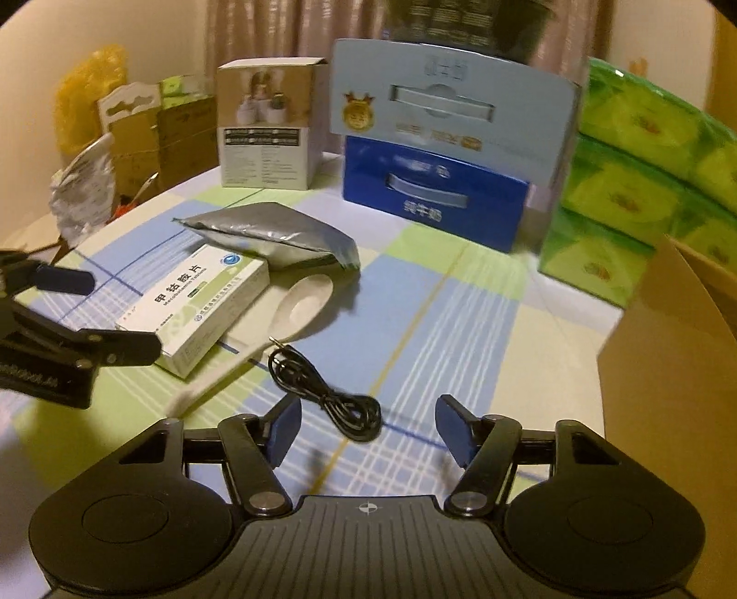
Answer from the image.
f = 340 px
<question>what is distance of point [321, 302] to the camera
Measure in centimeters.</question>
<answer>25.5 cm</answer>
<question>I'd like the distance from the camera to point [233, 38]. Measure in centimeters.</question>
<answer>121.2 cm</answer>
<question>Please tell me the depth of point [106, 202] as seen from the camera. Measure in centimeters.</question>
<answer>81.4 cm</answer>
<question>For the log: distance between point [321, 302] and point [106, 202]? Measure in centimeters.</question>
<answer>103.2 cm</answer>
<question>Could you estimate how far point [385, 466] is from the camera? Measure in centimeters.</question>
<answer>18.2 cm</answer>
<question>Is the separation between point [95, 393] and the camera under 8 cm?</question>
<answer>Nope</answer>
